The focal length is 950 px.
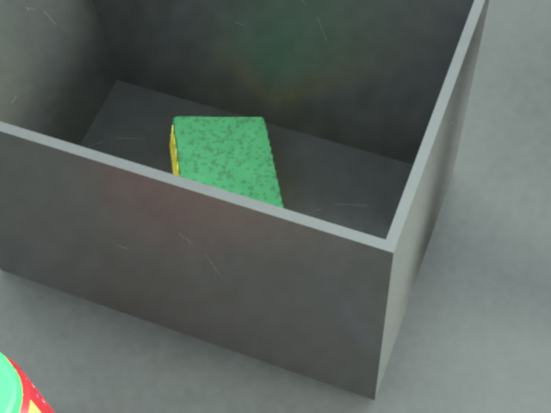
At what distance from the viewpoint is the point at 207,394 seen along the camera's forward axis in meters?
0.665

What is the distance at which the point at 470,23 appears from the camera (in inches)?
21.29

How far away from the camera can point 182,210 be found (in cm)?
51.7

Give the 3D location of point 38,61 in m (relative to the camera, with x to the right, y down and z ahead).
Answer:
(-0.169, -0.104, 0.674)

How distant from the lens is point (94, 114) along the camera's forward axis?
78.6cm

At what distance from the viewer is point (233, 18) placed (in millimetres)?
680

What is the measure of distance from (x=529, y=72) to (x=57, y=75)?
15.27 inches

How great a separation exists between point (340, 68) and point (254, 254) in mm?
207

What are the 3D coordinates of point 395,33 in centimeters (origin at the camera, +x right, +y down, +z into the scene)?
(8.0, -11.5, 62.9)

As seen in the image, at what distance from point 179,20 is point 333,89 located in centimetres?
12.6

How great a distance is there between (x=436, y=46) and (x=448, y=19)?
28 mm

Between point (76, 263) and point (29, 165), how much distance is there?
0.410 ft

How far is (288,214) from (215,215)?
46 mm

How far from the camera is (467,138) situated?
765 millimetres

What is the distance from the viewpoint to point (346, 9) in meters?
0.628

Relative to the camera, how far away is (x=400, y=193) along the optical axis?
0.738 m

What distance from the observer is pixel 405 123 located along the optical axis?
27.92 inches

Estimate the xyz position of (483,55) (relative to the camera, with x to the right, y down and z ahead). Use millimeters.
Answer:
(177, -129, 808)
